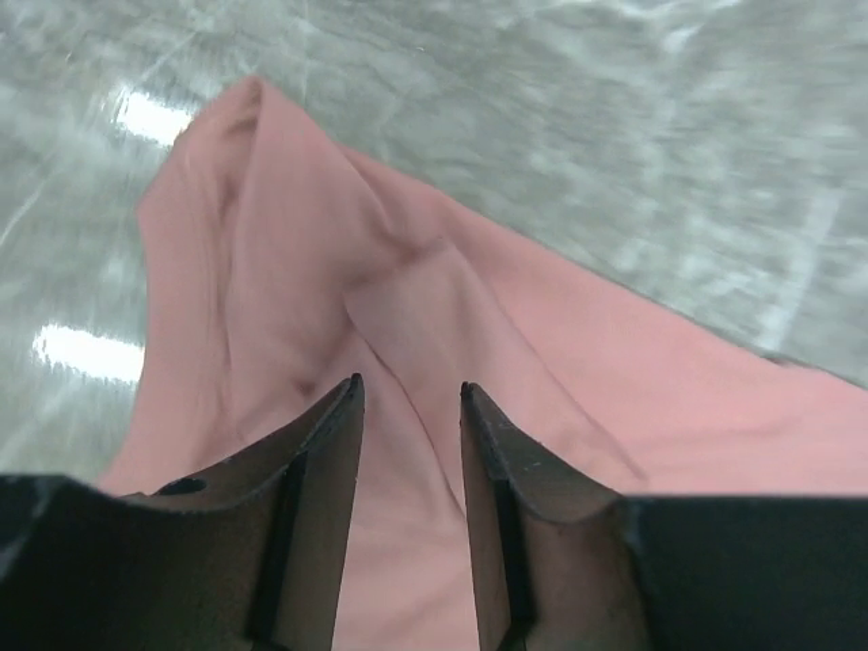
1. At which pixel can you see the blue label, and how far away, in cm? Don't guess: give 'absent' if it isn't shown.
absent
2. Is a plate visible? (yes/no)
No.
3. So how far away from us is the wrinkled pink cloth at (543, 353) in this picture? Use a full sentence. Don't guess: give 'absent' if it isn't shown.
Relative to the camera, the wrinkled pink cloth at (543, 353) sits at a depth of 26.7 cm.
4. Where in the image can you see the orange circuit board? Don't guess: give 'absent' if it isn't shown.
absent
